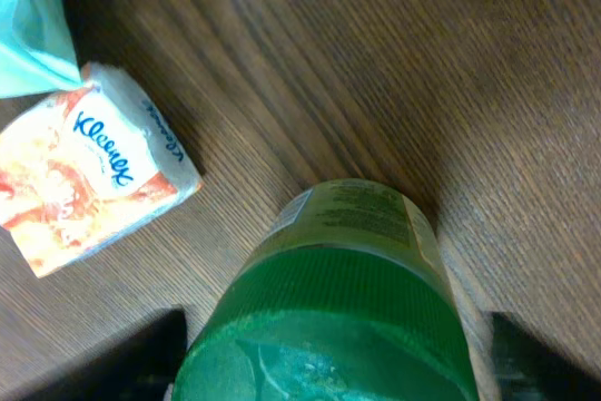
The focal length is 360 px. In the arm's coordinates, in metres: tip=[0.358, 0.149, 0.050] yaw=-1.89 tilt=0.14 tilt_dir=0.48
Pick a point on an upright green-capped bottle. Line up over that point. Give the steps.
Upright green-capped bottle: pixel (333, 277)
Spot straight below the gripper: (344, 236)
Offset right in the image ≈ 0.002 m
Offset up in the image ≈ 0.025 m (measured parallel to the ground, though from here the point appears below the landing spot)
Image right, in the arm's axes = (cos(yaw), sin(yaw)) = (cos(-1.89), sin(-1.89)) = (-0.314, -0.949)
Image up, in the arm's axes = (-sin(yaw), cos(yaw)) = (0.949, -0.314)
Move = offset right × image right + offset up × image up = 0.002 × (-0.314, -0.949) + 0.025 × (0.949, -0.314) = (0.023, -0.010) m
Target = tip + move = (0.358, 0.149) + (0.023, -0.010) = (0.381, 0.139) m
Distance to move = √(0.023² + (-0.010)²) = 0.025 m
Lined up before moving (within 0.02 m)? 0.025 ≥ 0.02, so no
